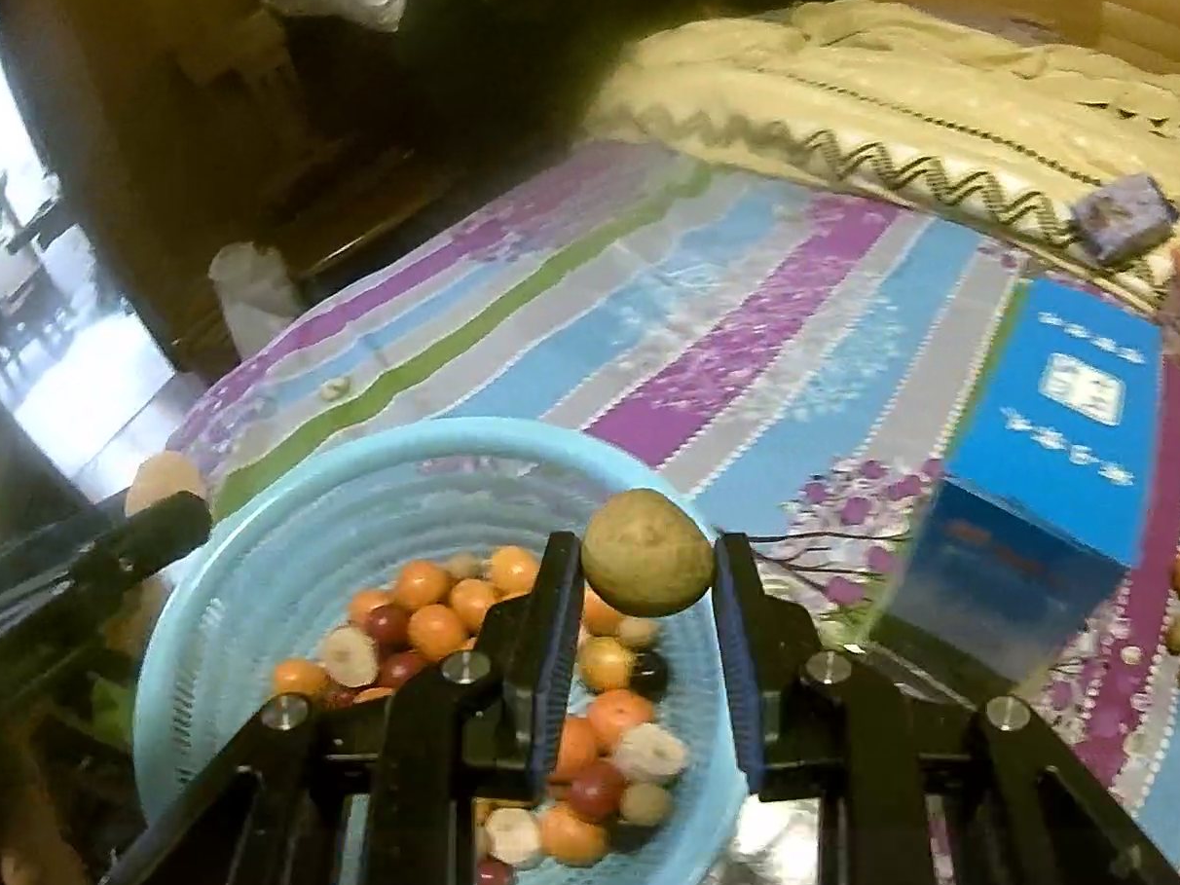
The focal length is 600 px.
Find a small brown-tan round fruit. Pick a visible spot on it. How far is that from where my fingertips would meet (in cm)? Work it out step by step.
Where the fingertips would meet: at (642, 578), depth ≈ 12.9 cm
Small brown-tan round fruit: at (645, 555), depth ≈ 11.2 cm
Forward = object depth - fingertip depth = 11.2 - 12.9 = -1.7 cm
Right of the fingertips ≈ 0.0 cm
Down from the fingertips ≈ -0.9 cm
Straight-line distance = sqrt(forward^2 + right^2 + down^2) = sqrt((-1.7)^2 + 0.0^2 + (-0.9)^2) = 1.9 cm
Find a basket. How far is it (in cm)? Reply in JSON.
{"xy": [434, 489], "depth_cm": 39.0}
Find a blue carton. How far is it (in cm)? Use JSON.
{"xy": [1029, 533], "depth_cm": 17.4}
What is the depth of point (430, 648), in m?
0.341
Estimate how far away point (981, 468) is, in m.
0.189
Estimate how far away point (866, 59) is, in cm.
91.3
